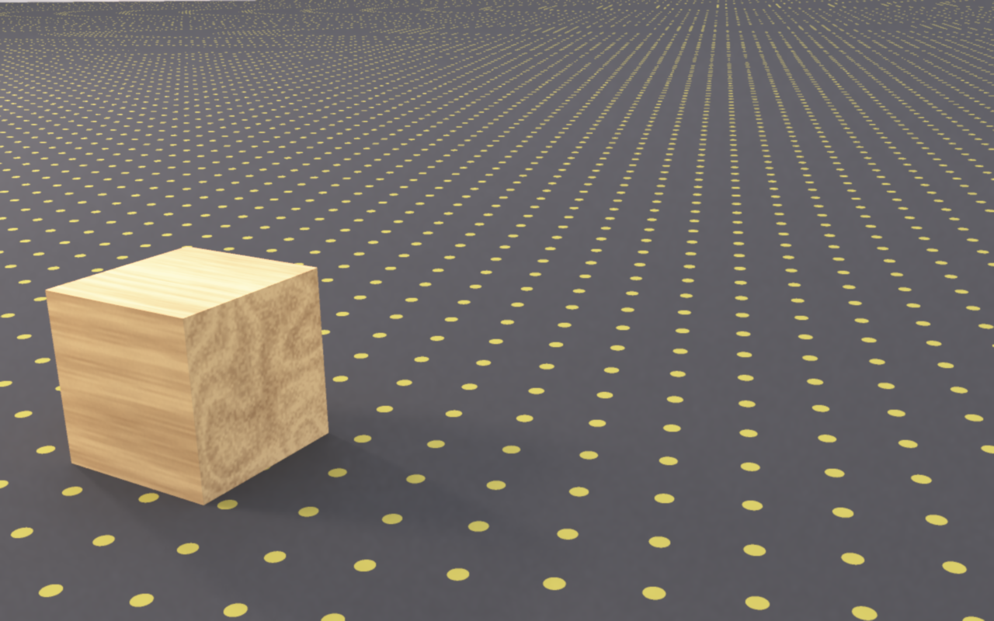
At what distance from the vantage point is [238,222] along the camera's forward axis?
0.466 m

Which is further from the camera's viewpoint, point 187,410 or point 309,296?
point 309,296

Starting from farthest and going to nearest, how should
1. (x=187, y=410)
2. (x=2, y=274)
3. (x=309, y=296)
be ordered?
(x=2, y=274), (x=309, y=296), (x=187, y=410)

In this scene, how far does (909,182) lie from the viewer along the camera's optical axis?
524 millimetres

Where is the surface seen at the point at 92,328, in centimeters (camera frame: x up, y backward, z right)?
(-0.4, -22.7, -8.5)

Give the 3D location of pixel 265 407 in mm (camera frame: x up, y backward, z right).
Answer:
(-21, -237, -51)

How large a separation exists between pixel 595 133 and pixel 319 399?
1.511ft

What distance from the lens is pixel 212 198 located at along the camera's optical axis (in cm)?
51.4

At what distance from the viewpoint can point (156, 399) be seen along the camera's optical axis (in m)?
0.223

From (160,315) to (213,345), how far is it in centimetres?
1.2

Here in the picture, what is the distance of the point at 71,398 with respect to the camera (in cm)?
23.7

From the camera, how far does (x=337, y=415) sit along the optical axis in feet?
0.877

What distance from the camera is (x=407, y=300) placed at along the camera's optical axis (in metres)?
0.357

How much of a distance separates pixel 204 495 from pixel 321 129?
1.711 feet

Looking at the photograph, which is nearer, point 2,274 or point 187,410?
point 187,410

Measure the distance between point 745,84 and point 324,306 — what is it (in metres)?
0.657

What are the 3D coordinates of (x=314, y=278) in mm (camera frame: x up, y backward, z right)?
(7, -245, -41)

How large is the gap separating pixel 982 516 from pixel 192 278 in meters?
0.172

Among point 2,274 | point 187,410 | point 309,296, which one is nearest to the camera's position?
point 187,410

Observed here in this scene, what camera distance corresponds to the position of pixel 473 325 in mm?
331

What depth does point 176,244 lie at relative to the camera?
0.432 meters

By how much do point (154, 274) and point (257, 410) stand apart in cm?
3.9

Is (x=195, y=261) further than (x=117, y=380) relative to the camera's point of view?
Yes
